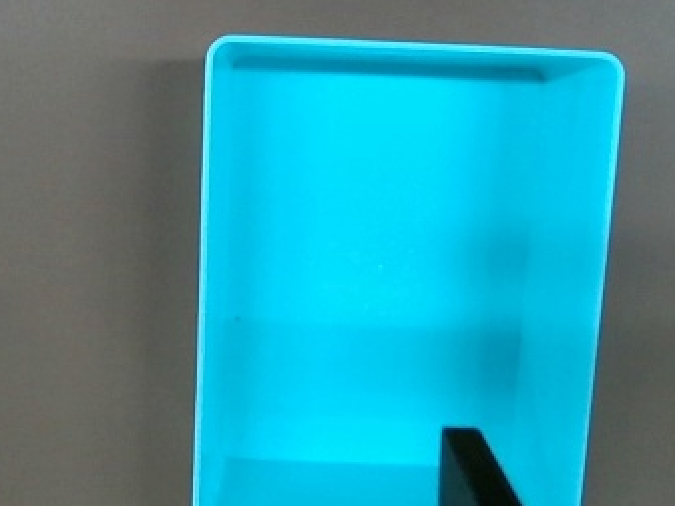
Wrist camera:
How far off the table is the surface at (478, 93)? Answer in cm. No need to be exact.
0 cm.

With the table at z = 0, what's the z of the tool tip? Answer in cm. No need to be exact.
39 cm.

